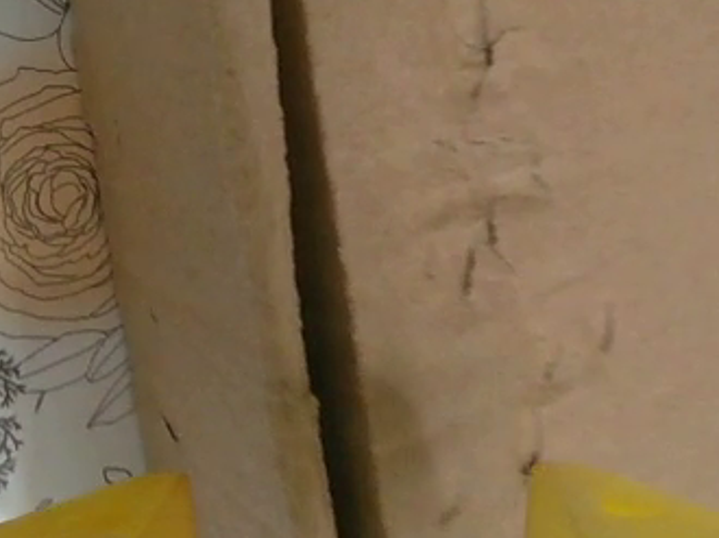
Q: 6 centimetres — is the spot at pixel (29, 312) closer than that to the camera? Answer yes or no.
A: No.
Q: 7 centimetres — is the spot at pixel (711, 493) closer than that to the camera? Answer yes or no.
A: No.
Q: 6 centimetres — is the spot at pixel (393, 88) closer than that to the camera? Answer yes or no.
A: No.
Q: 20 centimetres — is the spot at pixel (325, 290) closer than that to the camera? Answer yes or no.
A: Yes.
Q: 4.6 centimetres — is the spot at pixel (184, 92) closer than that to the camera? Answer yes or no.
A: No.
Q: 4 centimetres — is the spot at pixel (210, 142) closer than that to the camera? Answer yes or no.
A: No.
